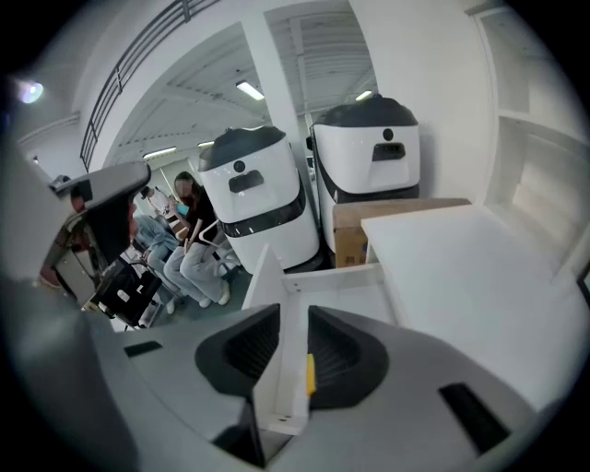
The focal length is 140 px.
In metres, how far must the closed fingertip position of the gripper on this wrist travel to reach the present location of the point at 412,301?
0.155

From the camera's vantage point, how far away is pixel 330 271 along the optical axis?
0.350m

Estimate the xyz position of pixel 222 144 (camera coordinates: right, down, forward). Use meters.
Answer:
(-0.329, -0.409, 0.503)

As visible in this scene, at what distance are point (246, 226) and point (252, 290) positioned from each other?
0.547 m

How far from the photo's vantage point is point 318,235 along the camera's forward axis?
3.311 ft

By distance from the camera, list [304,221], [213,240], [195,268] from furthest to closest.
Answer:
[213,240], [195,268], [304,221]

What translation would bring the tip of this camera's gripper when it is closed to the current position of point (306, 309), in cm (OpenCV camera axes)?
(3.3, 14.9, 25.5)

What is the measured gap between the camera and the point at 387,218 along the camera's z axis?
268mm

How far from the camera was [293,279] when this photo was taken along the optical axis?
36.8 cm

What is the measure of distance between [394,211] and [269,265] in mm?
434

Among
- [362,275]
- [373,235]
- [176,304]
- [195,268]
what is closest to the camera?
[373,235]

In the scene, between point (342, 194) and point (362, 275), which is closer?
point (362, 275)

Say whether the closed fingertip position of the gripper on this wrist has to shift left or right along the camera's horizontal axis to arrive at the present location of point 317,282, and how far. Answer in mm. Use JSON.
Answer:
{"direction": "right", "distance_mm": 63}

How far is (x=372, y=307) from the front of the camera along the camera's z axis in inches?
12.39

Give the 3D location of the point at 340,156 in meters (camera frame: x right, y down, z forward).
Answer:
(0.187, -0.349, 0.537)

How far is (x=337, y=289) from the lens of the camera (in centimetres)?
38.1

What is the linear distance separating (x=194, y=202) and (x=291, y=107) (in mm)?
1196

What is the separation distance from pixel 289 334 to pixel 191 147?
244.92 inches

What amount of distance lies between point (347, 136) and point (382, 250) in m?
0.505

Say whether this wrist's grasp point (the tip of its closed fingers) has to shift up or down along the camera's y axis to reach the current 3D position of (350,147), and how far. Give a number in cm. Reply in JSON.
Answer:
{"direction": "up", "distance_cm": 42.2}

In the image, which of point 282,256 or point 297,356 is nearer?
point 297,356

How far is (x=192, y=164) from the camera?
13.534 feet

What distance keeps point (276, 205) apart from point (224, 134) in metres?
0.411

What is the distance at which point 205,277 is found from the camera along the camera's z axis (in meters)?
1.116

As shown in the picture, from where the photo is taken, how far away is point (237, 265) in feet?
5.174

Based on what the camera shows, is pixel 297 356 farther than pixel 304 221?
No

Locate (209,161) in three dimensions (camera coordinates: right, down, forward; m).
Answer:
(-0.404, -0.347, 0.533)
